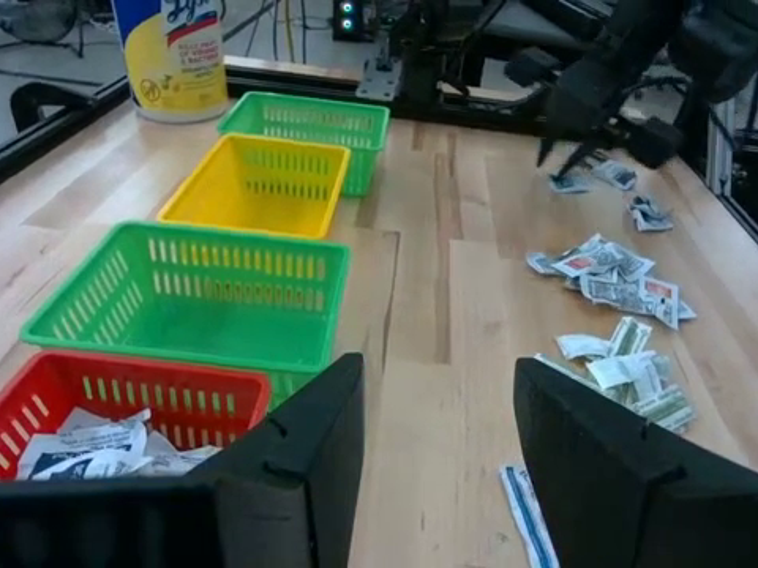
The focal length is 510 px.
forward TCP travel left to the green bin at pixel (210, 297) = 233 millimetres
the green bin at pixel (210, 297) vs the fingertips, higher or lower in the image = higher
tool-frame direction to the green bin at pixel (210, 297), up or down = down
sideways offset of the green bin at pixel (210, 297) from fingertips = left: 141 millimetres
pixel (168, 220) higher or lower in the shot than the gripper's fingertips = higher
